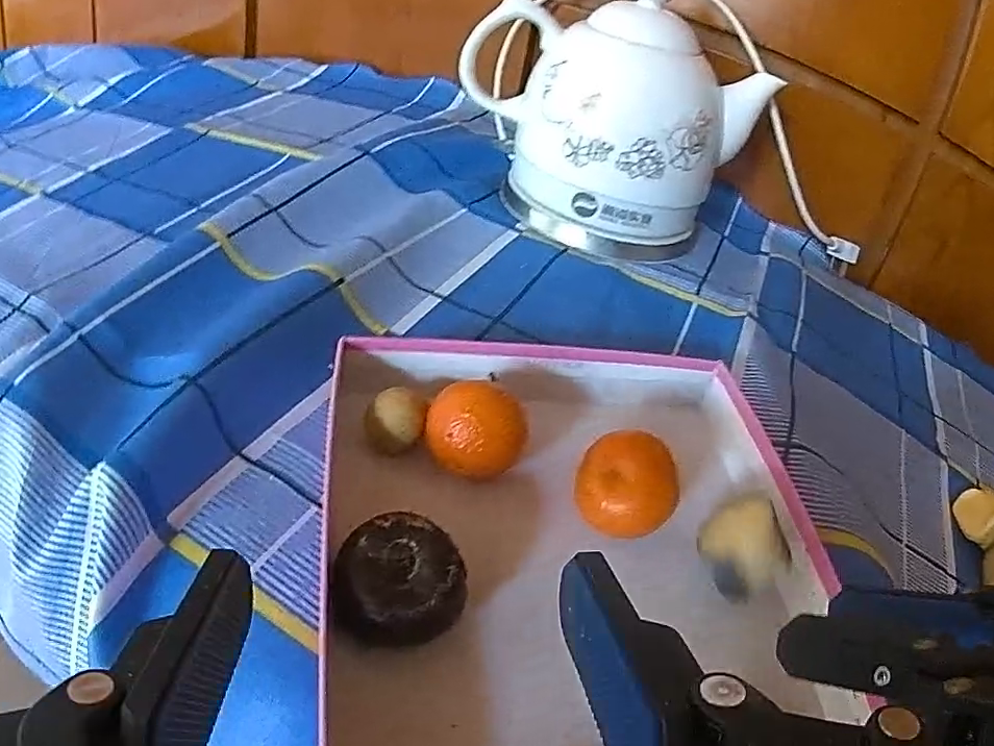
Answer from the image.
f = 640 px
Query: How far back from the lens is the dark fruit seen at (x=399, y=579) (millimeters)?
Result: 193 mm
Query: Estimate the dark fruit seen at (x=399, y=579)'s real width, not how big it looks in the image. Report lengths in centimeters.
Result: 4.3 cm
